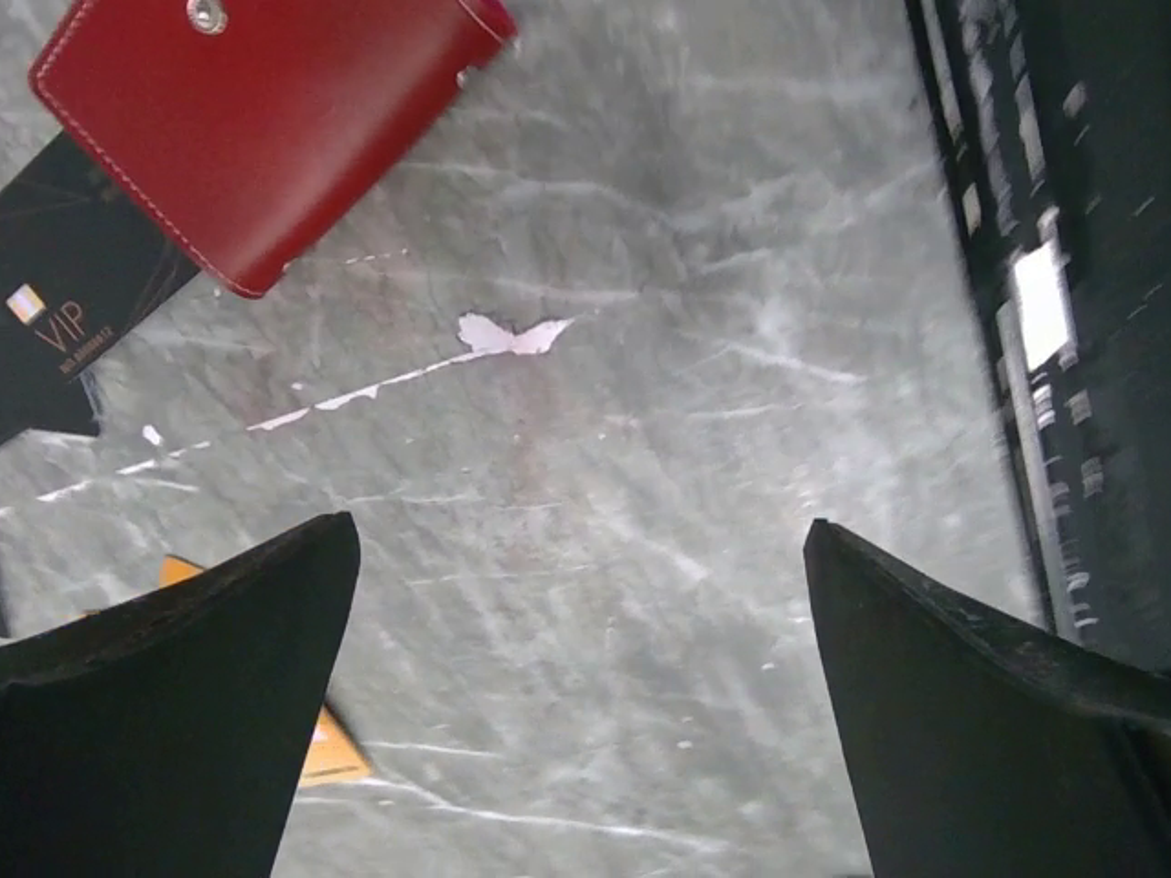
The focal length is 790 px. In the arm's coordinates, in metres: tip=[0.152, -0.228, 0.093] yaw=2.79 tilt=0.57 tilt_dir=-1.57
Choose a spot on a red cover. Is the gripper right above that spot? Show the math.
Red cover: pixel (249, 123)
Where the gripper would land: (656, 403)
Error right in the picture ≈ -0.102 m
Error up in the picture ≈ 0.074 m
Picture right, in the arm's axes = (cos(yaw), sin(yaw)) = (cos(2.79), sin(2.79)) = (-0.939, 0.344)
Picture up, in the arm's axes = (-sin(yaw), cos(yaw)) = (-0.344, -0.939)
Move = error right · picture right + error up · picture up = -0.102 · (-0.939, 0.344) + 0.074 · (-0.344, -0.939) = (0.070, -0.105) m
New position = tip + move = (0.152, -0.228) + (0.070, -0.105) = (0.222, -0.333) m
Distance to move = √(0.070² + (-0.105)²) = 0.126 m
Lined up (within 0.02 m)? 0.126 ≥ 0.02, so no
